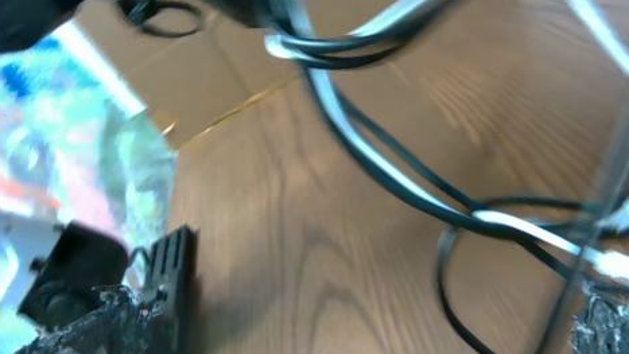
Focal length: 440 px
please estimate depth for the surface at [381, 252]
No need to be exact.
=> 44 cm
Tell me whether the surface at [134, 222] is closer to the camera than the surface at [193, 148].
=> no
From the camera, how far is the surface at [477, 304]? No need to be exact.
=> 34 cm
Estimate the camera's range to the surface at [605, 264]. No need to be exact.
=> 31 cm
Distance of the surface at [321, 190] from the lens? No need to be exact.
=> 57 cm
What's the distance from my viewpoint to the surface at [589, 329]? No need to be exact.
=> 8 cm
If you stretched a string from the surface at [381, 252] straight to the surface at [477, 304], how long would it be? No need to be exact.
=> 12 cm
